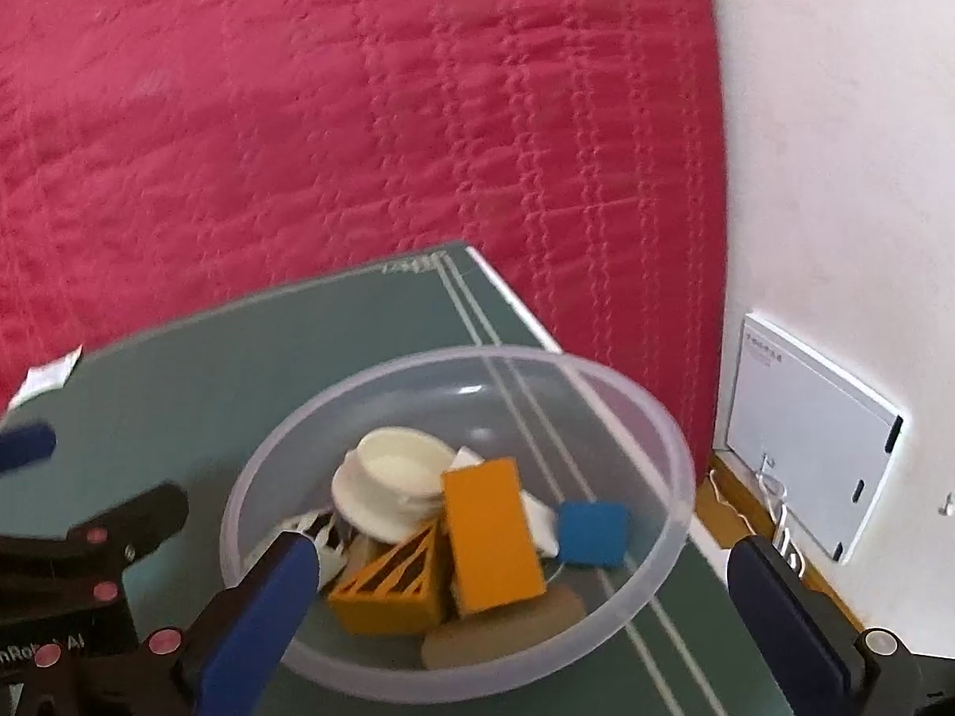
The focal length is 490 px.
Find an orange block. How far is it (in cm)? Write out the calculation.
Position in the image: (494, 559)
Edge pixels: (450, 544), (526, 526)
Size in pixels = sqrt((526 - 450)^2 + (544 - 526)^2) = 78 px
Physical size ≈ 2.9 cm
Depth = focal length * physical size / size in pixels = 490 * 2.9 / 78 = 18.2 cm
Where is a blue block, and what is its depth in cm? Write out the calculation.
Position in the image: (591, 530)
Edge pixels: (556, 532), (627, 535)
Size in pixels = sqrt((627 - 556)^2 + (535 - 532)^2) = 71 px
Physical size ≈ 3.1 cm
Depth = focal length * physical size / size in pixels = 490 * 3.1 / 71 = 21.4 cm
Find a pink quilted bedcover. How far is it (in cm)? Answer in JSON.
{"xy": [168, 86], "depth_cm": 46.0}
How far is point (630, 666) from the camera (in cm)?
16.3
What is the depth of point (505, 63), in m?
0.600
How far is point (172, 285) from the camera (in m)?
0.598
